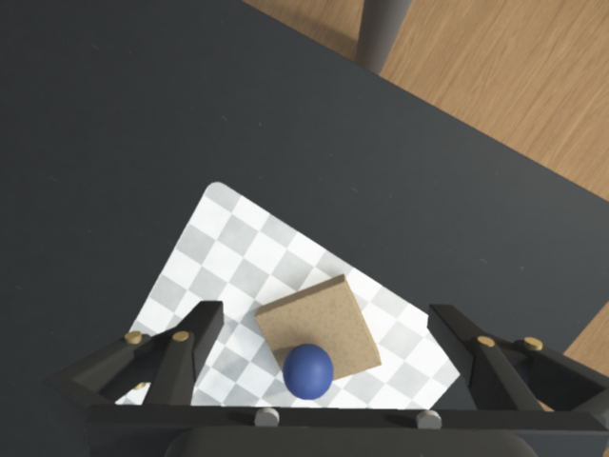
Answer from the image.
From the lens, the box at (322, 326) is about 35.0 centimetres away.
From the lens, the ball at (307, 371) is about 30.5 centimetres away.
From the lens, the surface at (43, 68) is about 35.9 centimetres away.
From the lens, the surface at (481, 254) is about 34.4 centimetres away.
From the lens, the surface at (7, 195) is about 39.6 centimetres away.
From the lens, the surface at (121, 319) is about 41.2 centimetres away.
